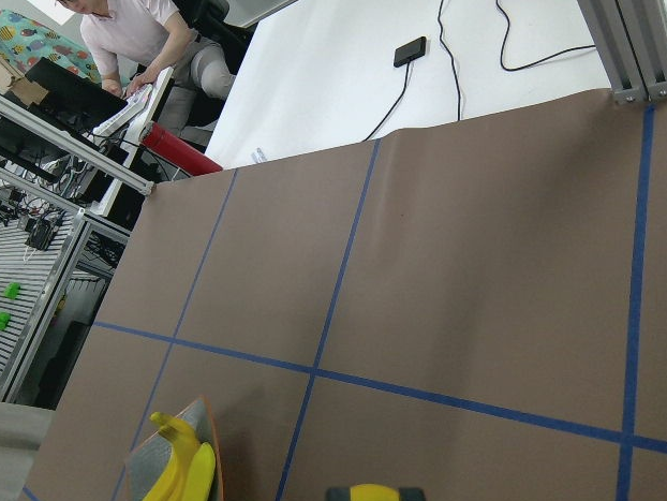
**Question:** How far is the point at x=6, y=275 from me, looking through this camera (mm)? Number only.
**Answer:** 2060

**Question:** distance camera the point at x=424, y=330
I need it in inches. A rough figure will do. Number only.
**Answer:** 25

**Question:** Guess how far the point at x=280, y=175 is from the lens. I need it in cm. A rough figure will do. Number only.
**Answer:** 99

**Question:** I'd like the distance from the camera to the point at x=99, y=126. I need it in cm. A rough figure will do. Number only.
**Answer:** 207

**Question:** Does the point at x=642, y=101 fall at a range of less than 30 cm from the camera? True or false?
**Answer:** False

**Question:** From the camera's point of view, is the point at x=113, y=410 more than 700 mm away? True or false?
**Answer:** True

